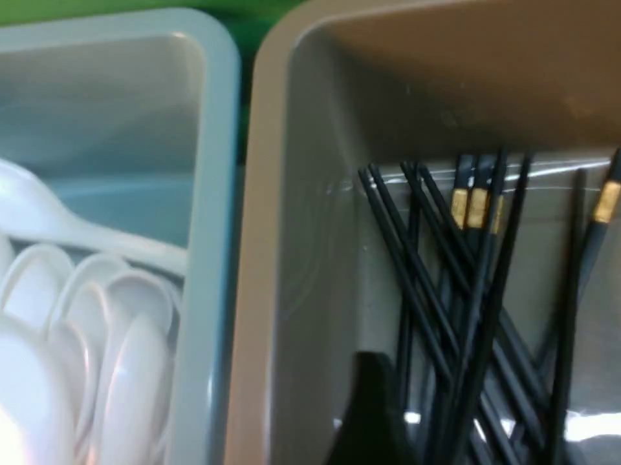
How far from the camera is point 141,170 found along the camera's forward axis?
0.317 meters

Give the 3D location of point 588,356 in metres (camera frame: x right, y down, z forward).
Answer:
(0.115, 0.051, 0.245)

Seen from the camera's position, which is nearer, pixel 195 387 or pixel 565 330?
pixel 195 387

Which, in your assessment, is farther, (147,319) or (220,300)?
(147,319)

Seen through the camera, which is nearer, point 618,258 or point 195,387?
point 195,387

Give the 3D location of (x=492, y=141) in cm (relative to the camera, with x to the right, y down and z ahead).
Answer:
(8.6, -4.3, 28.1)

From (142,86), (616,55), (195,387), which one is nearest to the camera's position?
(195,387)

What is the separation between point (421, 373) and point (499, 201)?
0.086 m

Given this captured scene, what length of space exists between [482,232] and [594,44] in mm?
87

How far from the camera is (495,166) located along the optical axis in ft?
0.916

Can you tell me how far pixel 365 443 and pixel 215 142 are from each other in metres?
0.155

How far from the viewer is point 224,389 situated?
0.187m

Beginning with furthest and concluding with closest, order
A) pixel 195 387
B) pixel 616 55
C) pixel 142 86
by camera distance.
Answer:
pixel 142 86 > pixel 616 55 > pixel 195 387

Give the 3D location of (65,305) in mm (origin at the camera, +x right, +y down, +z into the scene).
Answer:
(-96, 29, 230)

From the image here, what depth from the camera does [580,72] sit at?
24.1cm

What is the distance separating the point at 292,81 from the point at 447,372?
0.441ft

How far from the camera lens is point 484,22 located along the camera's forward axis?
0.734 feet

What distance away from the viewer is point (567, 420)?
0.774 feet

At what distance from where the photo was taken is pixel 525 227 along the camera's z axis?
0.270 metres

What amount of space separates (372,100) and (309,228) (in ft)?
0.239

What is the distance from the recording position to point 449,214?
27.3 cm

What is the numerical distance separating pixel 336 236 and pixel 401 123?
0.062 m

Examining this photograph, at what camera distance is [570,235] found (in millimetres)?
264
